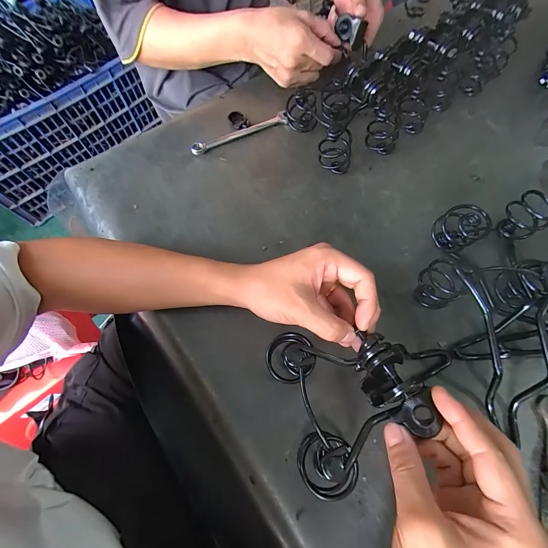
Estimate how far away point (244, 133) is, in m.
0.43
